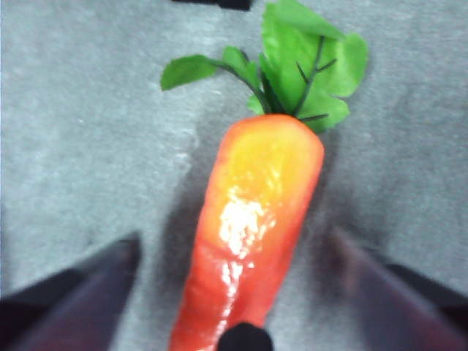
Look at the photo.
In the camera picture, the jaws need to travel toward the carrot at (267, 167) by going up.
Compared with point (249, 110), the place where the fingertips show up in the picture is lower.
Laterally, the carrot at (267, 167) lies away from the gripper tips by 0.9 cm to the right.
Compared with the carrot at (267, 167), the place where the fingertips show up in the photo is lower.
